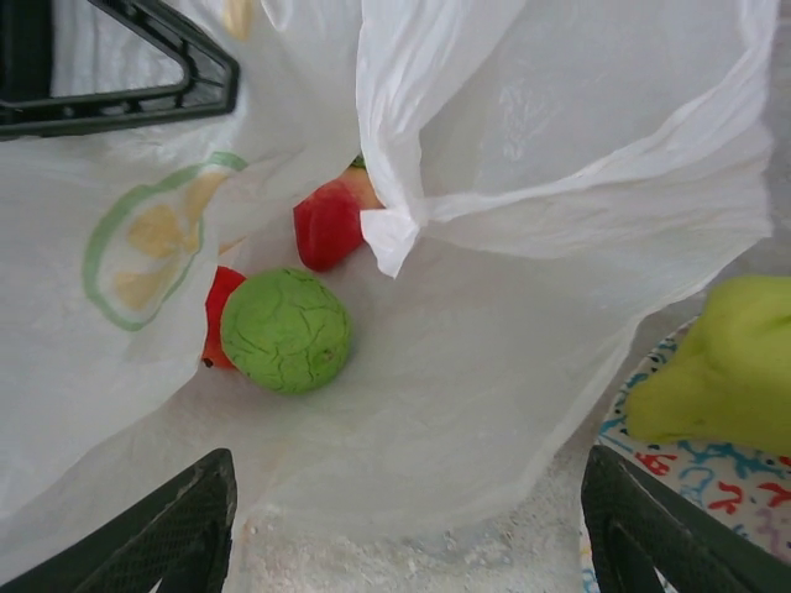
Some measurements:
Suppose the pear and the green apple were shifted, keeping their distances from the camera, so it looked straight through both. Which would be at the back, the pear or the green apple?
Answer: the green apple
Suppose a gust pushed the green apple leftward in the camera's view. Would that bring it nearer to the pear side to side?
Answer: no
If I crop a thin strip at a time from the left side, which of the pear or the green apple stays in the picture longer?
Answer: the pear
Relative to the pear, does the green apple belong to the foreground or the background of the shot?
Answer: the background
